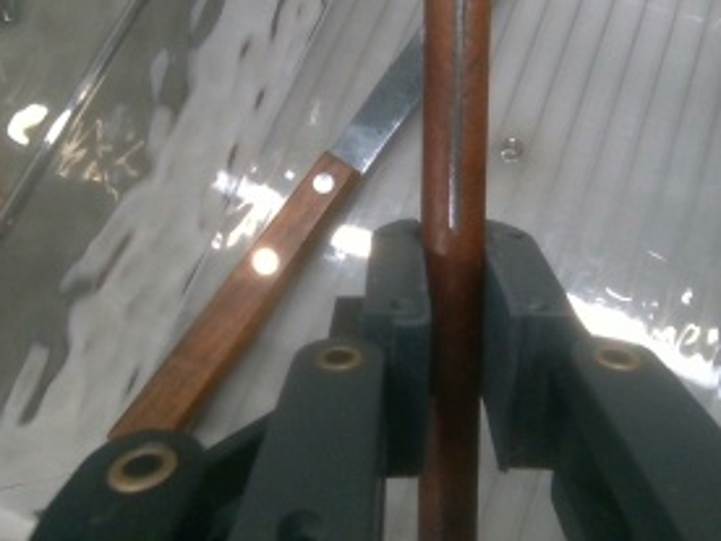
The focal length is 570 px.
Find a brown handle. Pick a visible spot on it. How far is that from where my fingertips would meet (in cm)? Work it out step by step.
Where the fingertips would meet: pixel (441, 261), depth ≈ 11.2 cm
Brown handle: pixel (207, 351), depth ≈ 15.0 cm
Ahead = object depth − fingertip depth = 15.0 − 11.2 = 3.8 cm
Right of the fingertips ≈ -5.9 cm
Down from the fingertips ≈ 2.6 cm
Total distance = √(ahead² + right² + down²) = √(3.8² + (-5.9)² + 2.6²) = 7.5 cm
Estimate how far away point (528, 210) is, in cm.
17.2
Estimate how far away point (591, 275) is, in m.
0.165
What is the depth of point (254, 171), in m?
0.177
